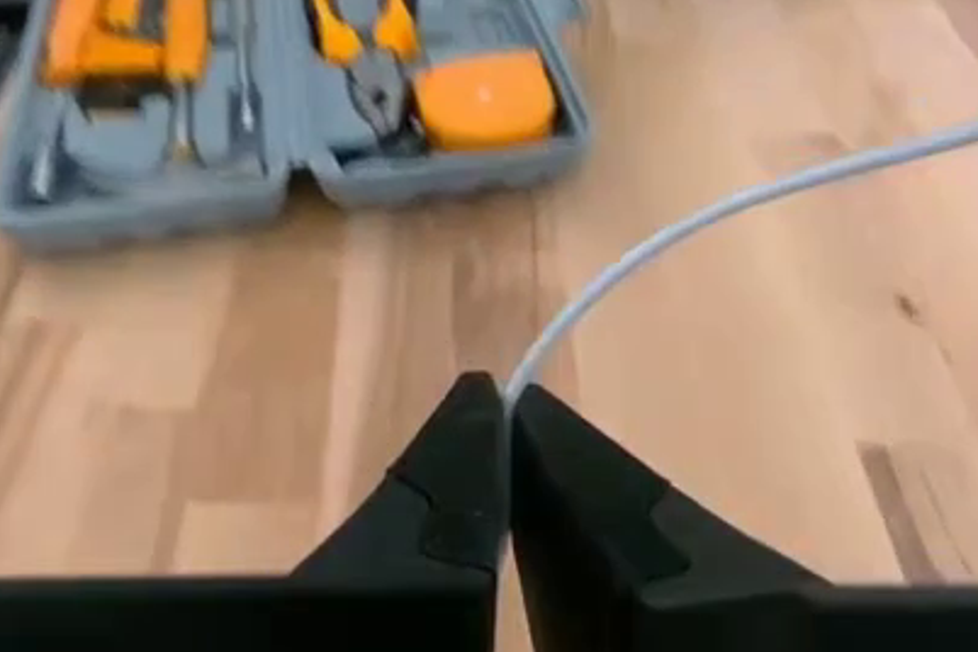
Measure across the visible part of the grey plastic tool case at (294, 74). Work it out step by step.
Real size ≈ 24.5 cm
Edges: (15, 109), (558, 42)
Apparent size = √((558 - 15)² + (109 - 42)²) = 547 px
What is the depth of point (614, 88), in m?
0.379
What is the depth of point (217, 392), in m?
0.278
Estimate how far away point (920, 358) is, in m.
0.278
